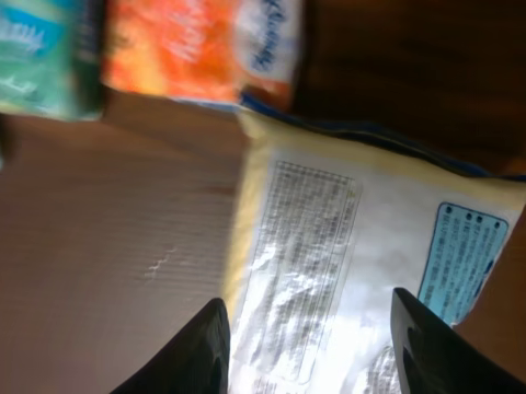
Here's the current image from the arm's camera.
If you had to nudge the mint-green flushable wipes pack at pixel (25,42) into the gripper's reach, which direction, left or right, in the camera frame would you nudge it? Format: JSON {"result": "right"}
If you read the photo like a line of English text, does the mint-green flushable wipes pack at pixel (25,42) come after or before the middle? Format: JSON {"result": "before"}
